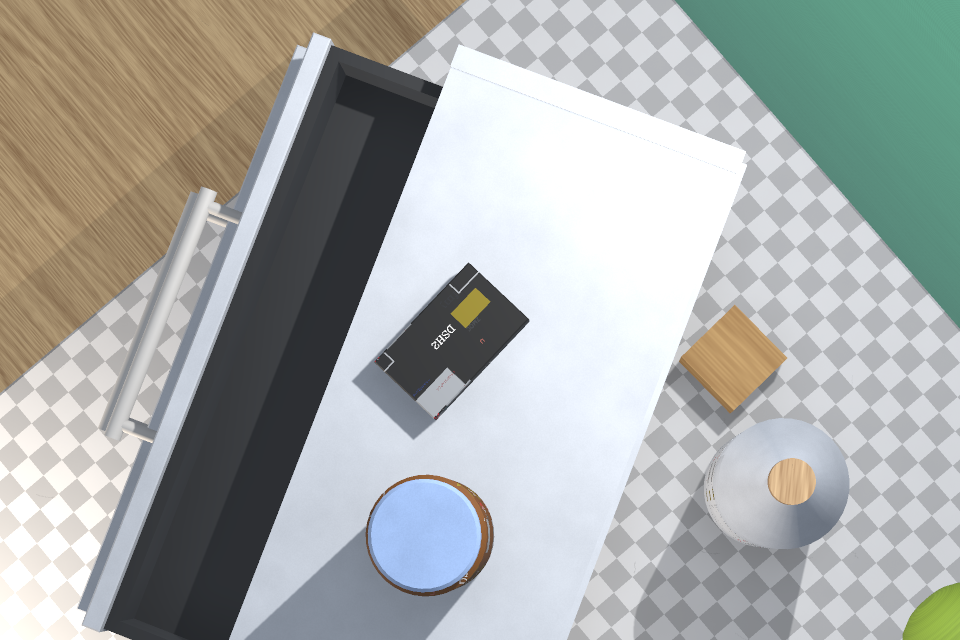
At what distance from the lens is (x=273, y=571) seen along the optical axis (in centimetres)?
161.8

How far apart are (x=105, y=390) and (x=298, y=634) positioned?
0.495 m

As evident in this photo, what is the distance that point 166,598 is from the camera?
1.698m

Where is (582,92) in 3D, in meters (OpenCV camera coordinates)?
(0.062, -0.139, 1.633)

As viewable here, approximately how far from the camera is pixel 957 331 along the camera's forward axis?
2.033 m

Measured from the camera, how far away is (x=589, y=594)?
202.9cm

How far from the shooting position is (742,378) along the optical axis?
1.981 m

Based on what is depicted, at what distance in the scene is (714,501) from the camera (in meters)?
1.883

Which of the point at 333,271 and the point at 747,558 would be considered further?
the point at 747,558

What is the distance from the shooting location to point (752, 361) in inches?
78.03

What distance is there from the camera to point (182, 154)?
9.681 feet

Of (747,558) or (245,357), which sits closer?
(245,357)

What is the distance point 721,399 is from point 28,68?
1.232 meters

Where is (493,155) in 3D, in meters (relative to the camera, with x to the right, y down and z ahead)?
(0.008, -0.100, 1.633)

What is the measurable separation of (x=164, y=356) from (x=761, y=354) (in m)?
0.457

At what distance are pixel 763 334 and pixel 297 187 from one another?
0.444 metres
